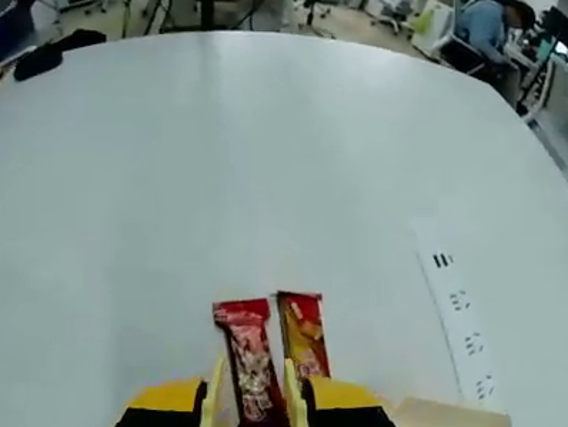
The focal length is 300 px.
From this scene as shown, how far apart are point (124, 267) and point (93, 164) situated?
0.401ft

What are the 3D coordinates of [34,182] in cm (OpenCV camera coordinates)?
(-24.4, -3.7, 22.3)

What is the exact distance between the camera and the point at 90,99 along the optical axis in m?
0.31

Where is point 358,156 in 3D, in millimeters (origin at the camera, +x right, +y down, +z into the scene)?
(82, -62, 317)

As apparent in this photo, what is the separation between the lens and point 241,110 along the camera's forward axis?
329 mm

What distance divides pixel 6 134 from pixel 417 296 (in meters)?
0.50

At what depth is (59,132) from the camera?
10.55 inches

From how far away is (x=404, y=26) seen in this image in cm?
328.6

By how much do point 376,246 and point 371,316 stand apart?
0.208ft

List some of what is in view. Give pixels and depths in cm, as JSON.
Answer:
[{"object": "white table", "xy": [193, 202], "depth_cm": 24.3}, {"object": "orange packet", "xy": [306, 332], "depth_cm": 18.3}, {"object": "white power strip", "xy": [460, 316], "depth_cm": 22.6}, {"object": "red snack packet", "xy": [251, 379], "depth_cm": 15.9}]

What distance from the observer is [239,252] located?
22.3cm

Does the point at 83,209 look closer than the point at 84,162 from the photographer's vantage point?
Yes

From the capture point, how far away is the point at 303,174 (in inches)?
11.16

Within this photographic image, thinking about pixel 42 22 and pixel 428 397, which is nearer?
pixel 428 397

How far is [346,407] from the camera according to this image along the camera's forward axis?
0.255 feet

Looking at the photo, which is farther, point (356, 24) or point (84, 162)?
point (356, 24)

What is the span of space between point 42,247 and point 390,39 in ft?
12.84

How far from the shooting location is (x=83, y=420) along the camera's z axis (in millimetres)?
126
